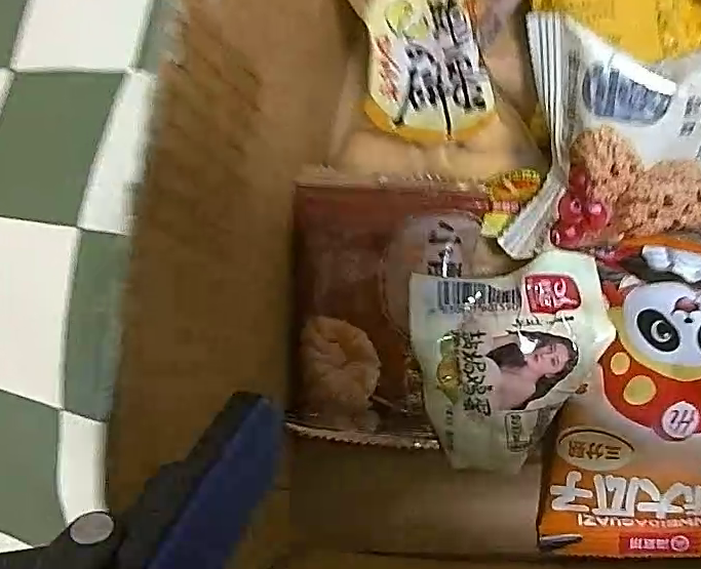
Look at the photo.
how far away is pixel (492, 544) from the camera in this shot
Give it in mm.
Around 194 mm.

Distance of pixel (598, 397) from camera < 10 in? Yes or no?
yes

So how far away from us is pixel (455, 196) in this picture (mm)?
That's 194 mm.

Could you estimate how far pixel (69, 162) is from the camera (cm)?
It's 25 cm away.

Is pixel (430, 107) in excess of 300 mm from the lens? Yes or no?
no

